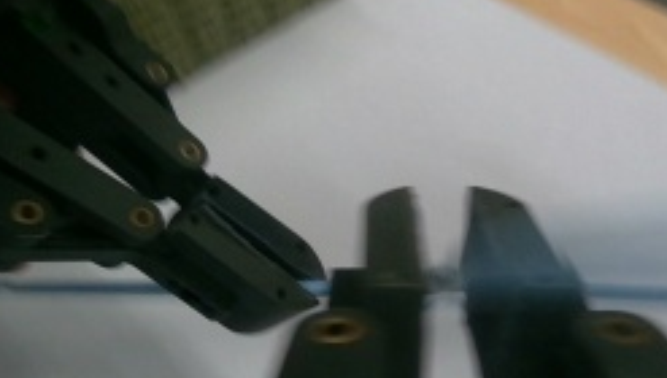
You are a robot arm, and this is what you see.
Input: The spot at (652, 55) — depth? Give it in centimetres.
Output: ~38.0 centimetres.
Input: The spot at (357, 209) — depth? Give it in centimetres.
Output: ~29.4 centimetres.
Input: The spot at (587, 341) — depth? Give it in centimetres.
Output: ~6.6 centimetres.
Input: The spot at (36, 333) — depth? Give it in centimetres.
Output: ~26.6 centimetres.
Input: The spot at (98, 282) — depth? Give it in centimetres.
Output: ~28.0 centimetres.
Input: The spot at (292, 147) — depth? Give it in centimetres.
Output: ~32.4 centimetres.
